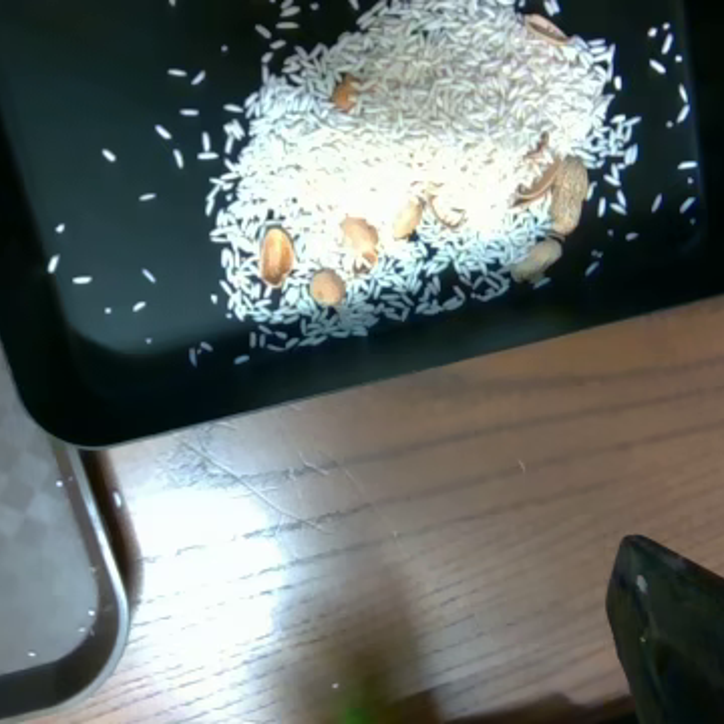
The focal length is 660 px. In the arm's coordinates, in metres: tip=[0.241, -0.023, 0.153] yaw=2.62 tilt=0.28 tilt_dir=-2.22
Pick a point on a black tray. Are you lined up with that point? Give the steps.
Black tray: at (47, 87)
Going straight down, the gripper lands at: (263, 398)
Gap right in the image ~ -0.079 m
Gap up in the image ~ 0.109 m
Image right, in the arm's axes = (cos(yaw), sin(yaw)) = (cos(2.62), sin(2.62)) = (-0.867, 0.498)
Image up, in the arm's axes = (-sin(yaw), cos(yaw)) = (-0.498, -0.867)
Move = gap right * image right + gap up * image up = -0.079 * (-0.867, 0.498) + 0.109 * (-0.498, -0.867) = (0.014, -0.134) m
New position = tip + move = (0.241, -0.023) + (0.014, -0.134) = (0.255, -0.157) m
Length of the move = sqrt(0.014**2 + (-0.134)**2) = 0.135 m
Lined up (within 0.02 m)? 0.135 >= 0.02, so no
